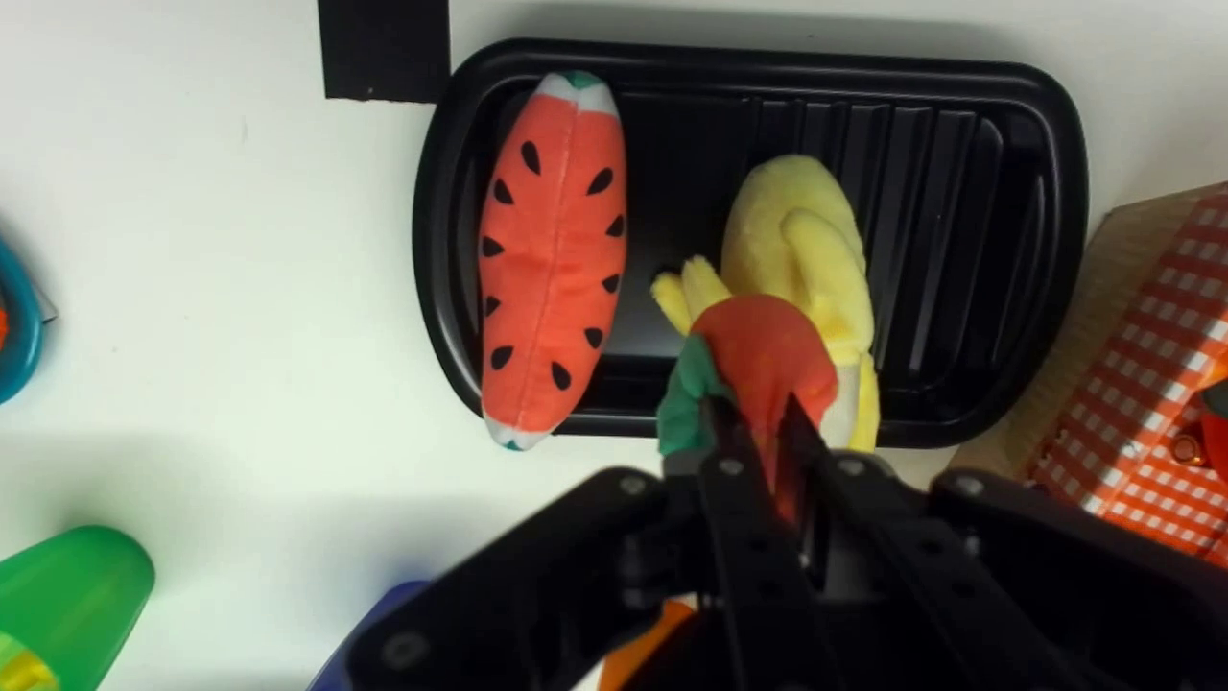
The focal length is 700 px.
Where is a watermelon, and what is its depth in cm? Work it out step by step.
Location: (552, 243)
Opposite edges: (552, 74), (552, 430)
Size in pixels = 430 - 74 = 356 px
Physical size ~ 12.6 cm
Depth = focal length * physical size / size in pixels = 700 * 12.6 / 356 = 24.8 cm
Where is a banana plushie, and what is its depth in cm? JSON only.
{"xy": [791, 252], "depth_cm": 23.3}
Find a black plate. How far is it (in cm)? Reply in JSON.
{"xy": [944, 137], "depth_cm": 28.1}
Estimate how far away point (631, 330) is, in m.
0.313
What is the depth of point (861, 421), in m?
0.267
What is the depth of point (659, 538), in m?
0.120
